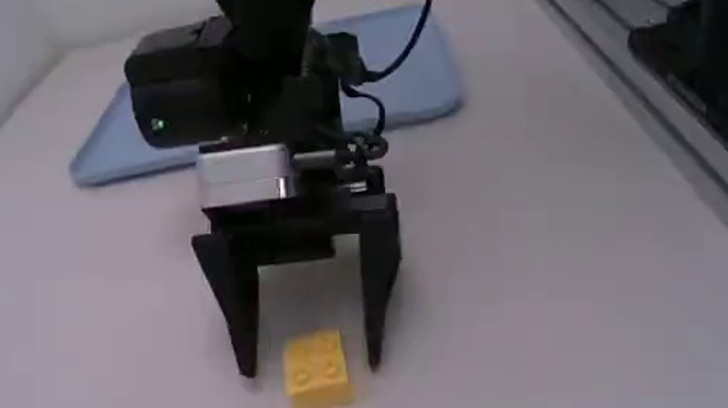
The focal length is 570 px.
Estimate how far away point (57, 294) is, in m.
0.423
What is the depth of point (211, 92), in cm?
27.9
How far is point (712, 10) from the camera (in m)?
0.327
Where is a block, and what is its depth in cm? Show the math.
Location: (313, 359)
Opposite edges: (285, 378), (345, 365)
Apparent size = sqrt((345 - 285)**2 + (378 - 365)**2) = 61 px
Real size ~ 3.1 cm
Depth = focal length * real size / apparent size = 570 * 3.1 / 61 = 29.0 cm
